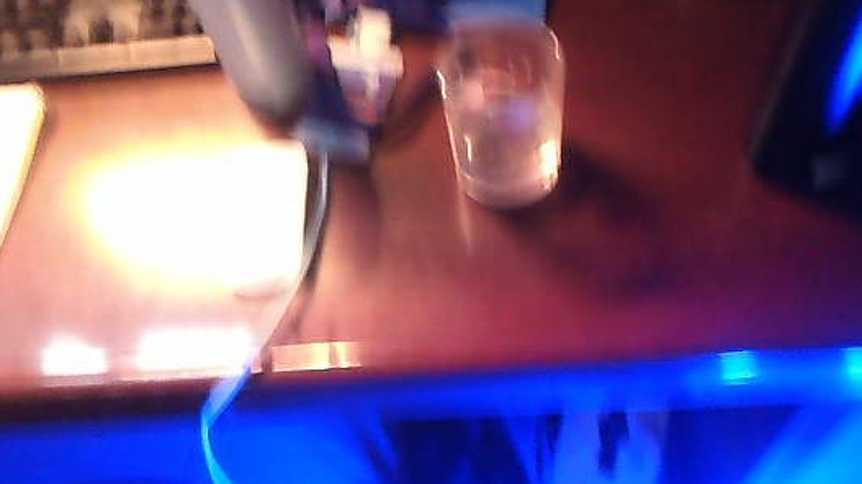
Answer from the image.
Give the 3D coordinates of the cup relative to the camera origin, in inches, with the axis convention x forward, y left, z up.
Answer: (19.7, -1.2, 4.0)
